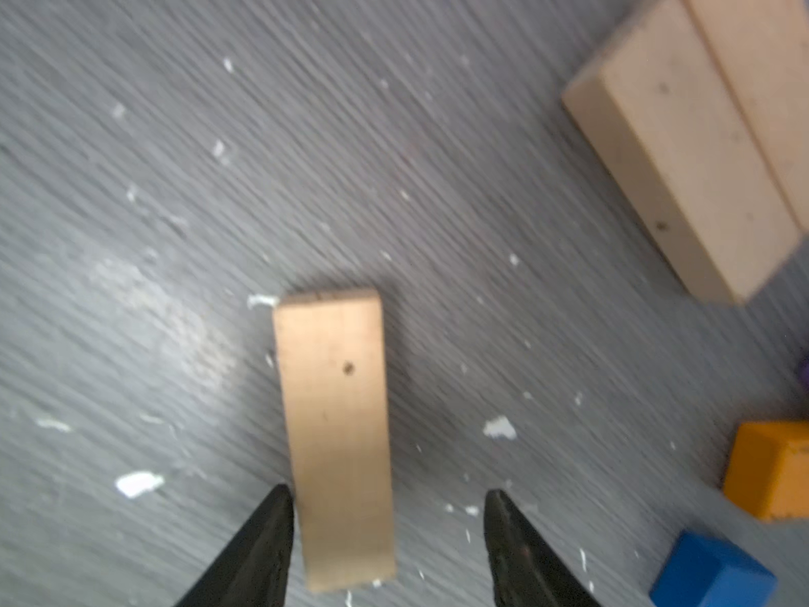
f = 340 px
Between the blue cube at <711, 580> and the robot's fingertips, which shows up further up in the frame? The robot's fingertips.
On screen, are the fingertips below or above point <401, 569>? Above.
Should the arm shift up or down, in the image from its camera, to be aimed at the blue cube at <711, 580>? Down.
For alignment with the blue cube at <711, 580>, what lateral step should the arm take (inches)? 4.5 inches right.
